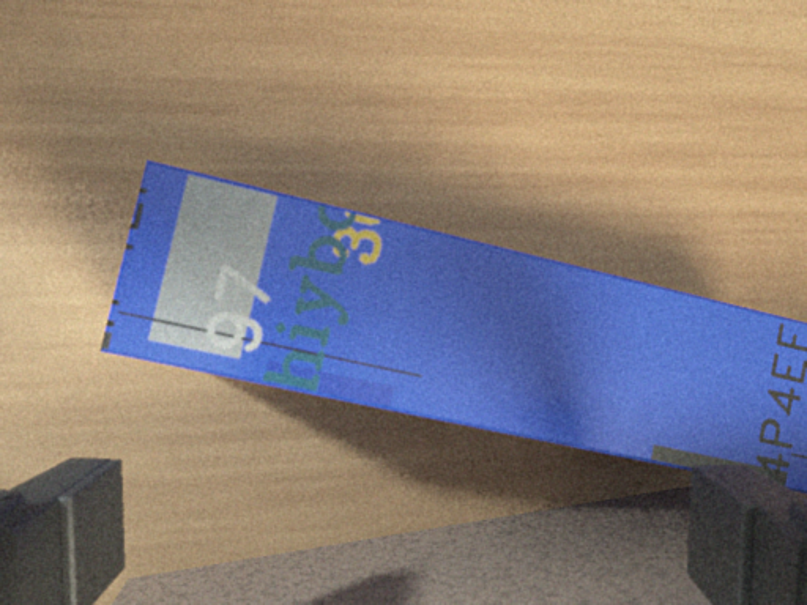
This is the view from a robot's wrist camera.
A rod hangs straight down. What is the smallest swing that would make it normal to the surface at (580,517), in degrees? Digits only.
90
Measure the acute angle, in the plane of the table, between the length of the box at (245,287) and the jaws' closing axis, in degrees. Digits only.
12
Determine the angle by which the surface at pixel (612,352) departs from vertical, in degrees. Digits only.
90
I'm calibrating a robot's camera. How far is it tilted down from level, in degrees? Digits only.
81
